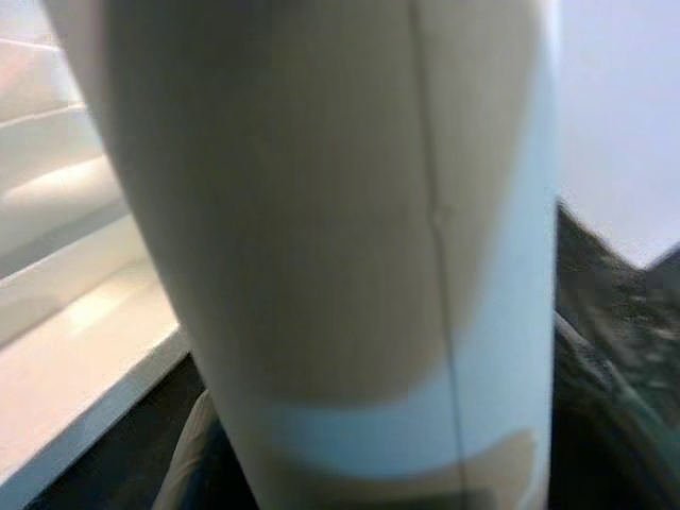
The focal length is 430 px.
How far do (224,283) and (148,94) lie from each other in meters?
0.024

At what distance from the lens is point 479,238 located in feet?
0.198

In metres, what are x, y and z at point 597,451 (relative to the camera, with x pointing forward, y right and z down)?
(0.058, 0.035, 0.028)

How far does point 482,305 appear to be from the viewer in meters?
0.062

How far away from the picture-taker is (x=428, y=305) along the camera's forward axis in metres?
0.056

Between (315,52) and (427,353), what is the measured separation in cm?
3.9

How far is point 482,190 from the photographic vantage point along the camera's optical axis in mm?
62

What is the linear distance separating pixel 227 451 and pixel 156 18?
57mm

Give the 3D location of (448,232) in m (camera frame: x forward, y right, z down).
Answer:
(0.056, 0.014, -0.002)

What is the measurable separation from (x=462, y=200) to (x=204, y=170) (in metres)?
0.033

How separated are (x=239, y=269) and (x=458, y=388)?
0.034 metres

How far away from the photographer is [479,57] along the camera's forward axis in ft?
0.177

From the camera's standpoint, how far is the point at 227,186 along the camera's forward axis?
49 millimetres

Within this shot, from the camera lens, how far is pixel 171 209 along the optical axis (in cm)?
5.5

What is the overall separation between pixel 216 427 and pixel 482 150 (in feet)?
0.181

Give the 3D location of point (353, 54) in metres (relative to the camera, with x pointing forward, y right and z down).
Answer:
(0.045, 0.001, -0.020)

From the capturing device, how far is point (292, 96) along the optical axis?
4.5cm

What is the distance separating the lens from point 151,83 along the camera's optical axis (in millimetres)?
47
